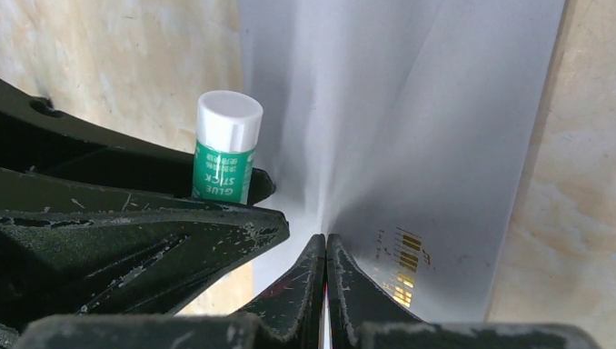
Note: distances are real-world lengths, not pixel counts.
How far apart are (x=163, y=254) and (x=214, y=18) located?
3.84 inches

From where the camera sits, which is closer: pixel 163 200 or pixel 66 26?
pixel 163 200

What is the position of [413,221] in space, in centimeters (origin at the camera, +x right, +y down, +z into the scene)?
(3.4, 1.5, 12.5)

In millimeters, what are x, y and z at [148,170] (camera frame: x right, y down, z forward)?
(-55, -1, 141)

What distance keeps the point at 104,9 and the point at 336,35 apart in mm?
163

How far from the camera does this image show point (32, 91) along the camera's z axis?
35.3 cm

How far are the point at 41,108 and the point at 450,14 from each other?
0.416 ft

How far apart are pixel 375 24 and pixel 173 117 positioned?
130mm

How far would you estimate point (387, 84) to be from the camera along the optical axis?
0.390 ft

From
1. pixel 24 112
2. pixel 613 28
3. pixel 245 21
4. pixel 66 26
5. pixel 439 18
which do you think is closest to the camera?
pixel 613 28

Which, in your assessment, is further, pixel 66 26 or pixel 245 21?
pixel 66 26

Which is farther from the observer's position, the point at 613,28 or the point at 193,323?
the point at 613,28

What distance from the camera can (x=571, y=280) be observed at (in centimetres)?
9.7

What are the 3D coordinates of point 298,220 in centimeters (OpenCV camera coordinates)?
(-0.4, 1.9, 16.5)

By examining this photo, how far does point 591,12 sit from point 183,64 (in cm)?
16.2

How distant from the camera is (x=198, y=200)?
0.129 m

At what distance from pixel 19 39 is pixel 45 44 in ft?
0.186

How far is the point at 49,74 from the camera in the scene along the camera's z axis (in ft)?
1.030

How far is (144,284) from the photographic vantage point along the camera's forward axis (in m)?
0.131

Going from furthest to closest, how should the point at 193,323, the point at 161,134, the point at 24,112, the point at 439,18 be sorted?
the point at 161,134 → the point at 24,112 → the point at 439,18 → the point at 193,323

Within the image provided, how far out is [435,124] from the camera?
11.2cm

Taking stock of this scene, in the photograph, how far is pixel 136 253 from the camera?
12.4cm

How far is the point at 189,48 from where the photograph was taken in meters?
0.183
